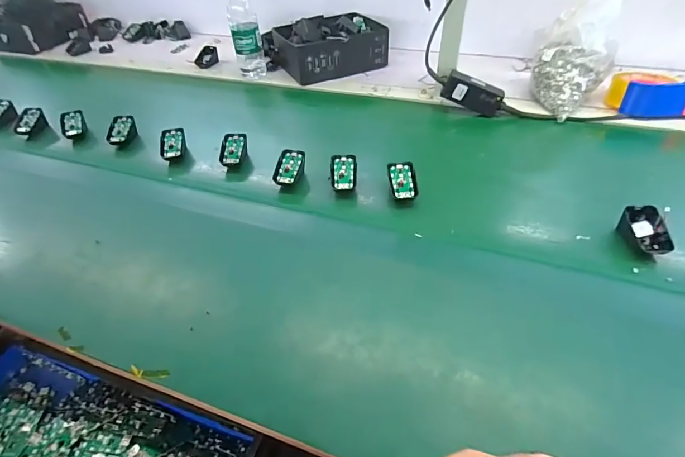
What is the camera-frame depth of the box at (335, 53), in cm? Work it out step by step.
Opposite edges: (274, 58), (388, 33)
True size across the line of sight ≈ 29.1 cm
Apparent size = sqrt((388 - 274)^2 + (58 - 33)^2) = 117 px
Focal length ≈ 380 px
Depth = focal length * true size / apparent size = 380 * 29.1 / 117 = 94.5 cm
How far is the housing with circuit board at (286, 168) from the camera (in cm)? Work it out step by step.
Opposite edges: (288, 149), (288, 186)
True size across the line of sight ≈ 6.4 cm
Apparent size = 186 - 149 = 37 px
Depth = focal length * true size / apparent size = 380 * 6.4 / 37 = 65.7 cm
